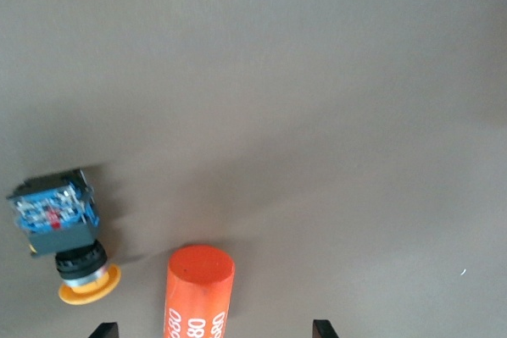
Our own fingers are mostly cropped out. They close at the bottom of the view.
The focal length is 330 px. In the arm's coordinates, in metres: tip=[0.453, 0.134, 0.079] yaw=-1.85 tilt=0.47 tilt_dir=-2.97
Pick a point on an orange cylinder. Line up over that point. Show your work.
Orange cylinder: pixel (200, 270)
Where the gripper would land: (197, 232)
Offset right in the picture ≈ -0.002 m
Offset up in the picture ≈ -0.010 m
Picture right, in the arm's axes = (cos(yaw), sin(yaw)) = (cos(-1.85), sin(-1.85)) = (-0.276, -0.961)
Picture up, in the arm's axes = (-sin(yaw), cos(yaw)) = (0.961, -0.276)
Move = offset right × picture right + offset up × picture up = -0.002 × (-0.276, -0.961) + (-0.010) × (0.961, -0.276) = (-0.009, 0.005) m
Goal = tip + move = (0.453, 0.134) + (-0.009, 0.005) = (0.444, 0.139) m
Distance to move = √((-0.009)² + 0.005²) = 0.010 m
Lined up already (within 0.02 m)? 0.010 < 0.02, so yes
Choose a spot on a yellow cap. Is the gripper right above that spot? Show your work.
Yellow cap: pixel (89, 293)
Where the gripper would land: (197, 232)
Offset right in the picture ≈ -0.073 m
Offset up in the picture ≈ -0.013 m
Picture right, in the arm's axes = (cos(yaw), sin(yaw)) = (cos(-1.85), sin(-1.85)) = (-0.276, -0.961)
Picture up, in the arm's axes = (-sin(yaw), cos(yaw)) = (0.961, -0.276)
Move = offset right × picture right + offset up × picture up = -0.073 × (-0.276, -0.961) + (-0.013) × (0.961, -0.276) = (0.008, 0.074) m
Goal = tip + move = (0.453, 0.134) + (0.008, 0.074) = (0.461, 0.208) m
Distance to move = √(0.008² + 0.074²) = 0.074 m
Lined up (within 0.02 m)? 0.074 ≥ 0.02, so no
